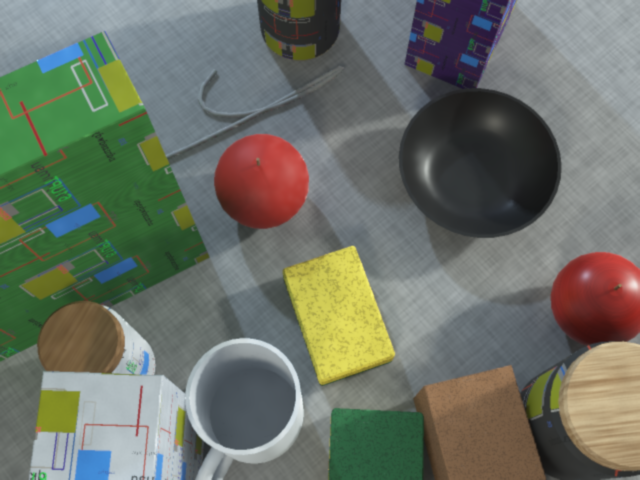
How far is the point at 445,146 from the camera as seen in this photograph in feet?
2.39

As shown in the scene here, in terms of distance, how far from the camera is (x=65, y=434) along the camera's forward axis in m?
0.47

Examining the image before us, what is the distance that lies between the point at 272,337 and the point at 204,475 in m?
0.15

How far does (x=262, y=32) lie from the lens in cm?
75.2

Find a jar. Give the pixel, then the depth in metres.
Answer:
(92, 342), 0.561 metres

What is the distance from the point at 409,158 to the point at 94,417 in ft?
1.17

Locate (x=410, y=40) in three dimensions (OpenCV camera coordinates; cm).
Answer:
(7.9, -17.3, 71.8)

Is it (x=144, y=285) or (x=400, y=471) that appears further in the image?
(x=144, y=285)

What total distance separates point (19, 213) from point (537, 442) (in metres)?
0.39

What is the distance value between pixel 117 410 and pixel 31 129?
0.16m

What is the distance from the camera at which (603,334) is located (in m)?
0.63

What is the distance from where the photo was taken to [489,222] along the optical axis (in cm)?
70.0

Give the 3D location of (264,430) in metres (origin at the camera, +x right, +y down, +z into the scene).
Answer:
(-0.044, 0.151, 0.654)

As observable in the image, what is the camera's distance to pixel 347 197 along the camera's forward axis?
0.72m

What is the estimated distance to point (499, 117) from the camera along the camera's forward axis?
72.4cm

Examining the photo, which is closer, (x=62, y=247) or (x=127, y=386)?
(x=127, y=386)

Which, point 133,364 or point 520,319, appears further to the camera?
point 520,319

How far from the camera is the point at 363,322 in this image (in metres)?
0.66
